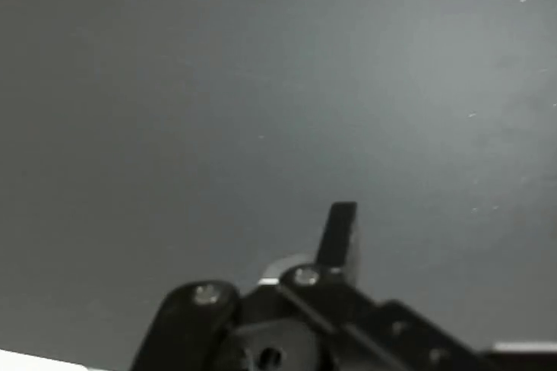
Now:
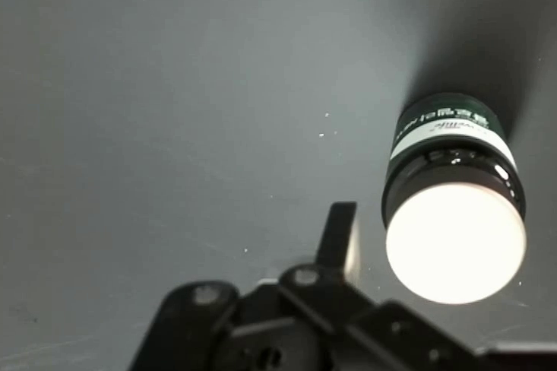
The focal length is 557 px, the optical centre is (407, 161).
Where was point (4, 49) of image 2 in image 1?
out of view
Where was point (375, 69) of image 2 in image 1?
out of view
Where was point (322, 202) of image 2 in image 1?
[528, 58]
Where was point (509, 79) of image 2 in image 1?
out of view
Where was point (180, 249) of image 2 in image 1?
[420, 124]
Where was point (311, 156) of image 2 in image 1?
[514, 20]
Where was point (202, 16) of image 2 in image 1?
out of view
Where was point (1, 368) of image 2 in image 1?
[298, 251]
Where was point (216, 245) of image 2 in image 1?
[447, 115]
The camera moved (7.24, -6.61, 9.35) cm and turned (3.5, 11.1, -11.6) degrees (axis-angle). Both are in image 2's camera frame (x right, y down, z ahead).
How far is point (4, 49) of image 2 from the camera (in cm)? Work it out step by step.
Same point in image 1: out of view, so can't triangulate
Depth by eye ≈ 31.4 cm
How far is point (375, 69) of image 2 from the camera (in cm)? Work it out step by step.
Same point in image 1: out of view, so can't triangulate
Depth by eye ≈ 31.0 cm
